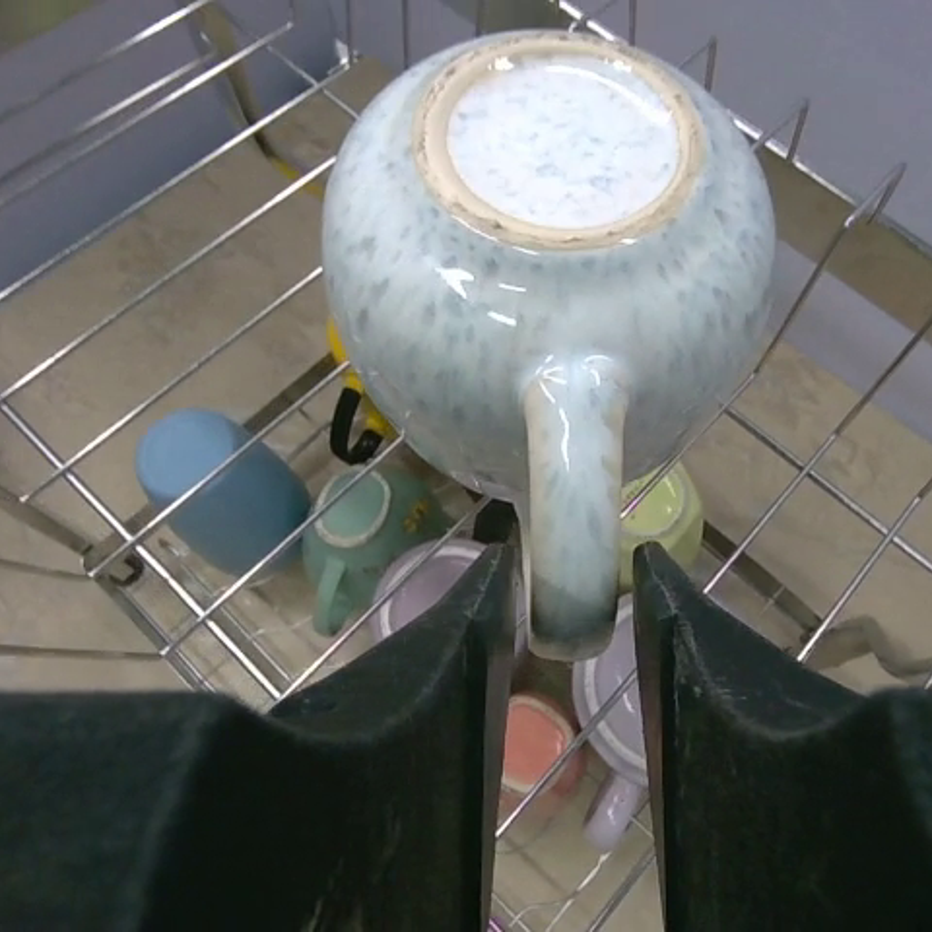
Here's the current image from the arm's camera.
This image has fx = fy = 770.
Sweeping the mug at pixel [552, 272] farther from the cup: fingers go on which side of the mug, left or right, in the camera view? Left
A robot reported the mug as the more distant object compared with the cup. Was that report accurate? No
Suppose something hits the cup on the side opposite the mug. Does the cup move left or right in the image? Right
